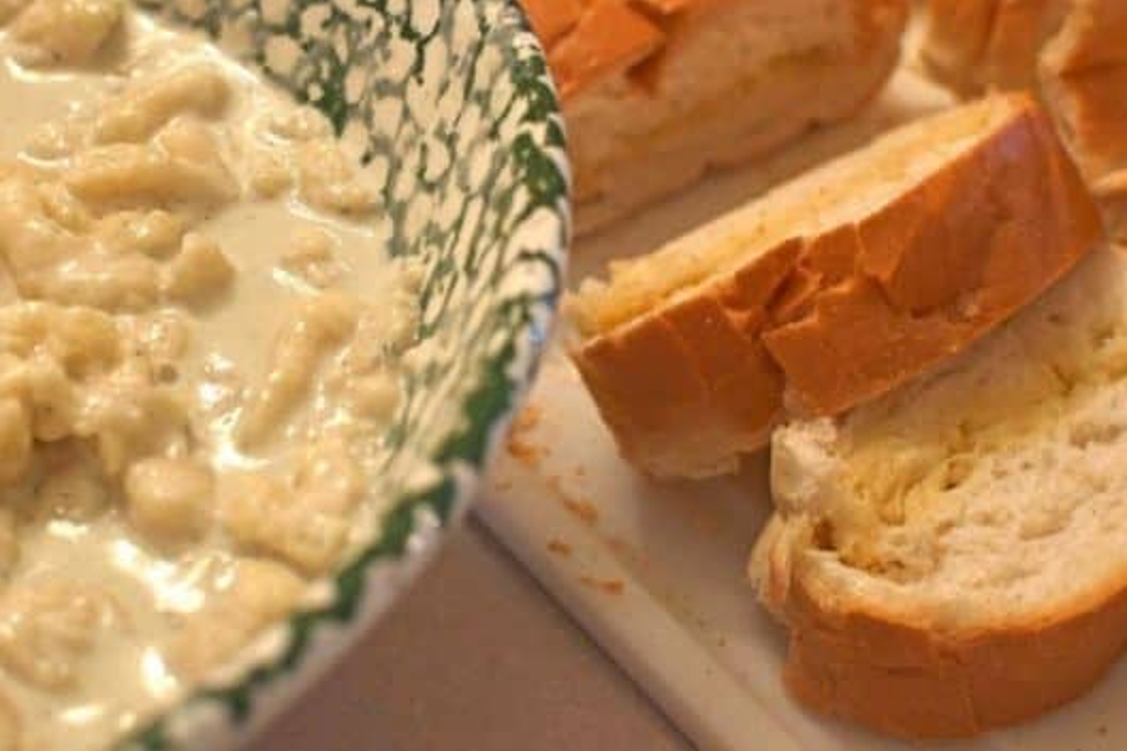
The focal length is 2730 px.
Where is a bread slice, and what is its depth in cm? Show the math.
Location: (829, 286)
Endpoints: (598, 402), (1072, 167)
Size in the image = sqrt((1072 - 598)**2 + (402 - 167)**2) = 529 px
True size ~ 9.5 cm
Distance from the camera = focal length * true size / size in the image = 2730 * 9.5 / 529 = 49.0 cm
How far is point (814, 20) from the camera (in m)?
0.580
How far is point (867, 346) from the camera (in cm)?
48.1
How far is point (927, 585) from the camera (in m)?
0.466
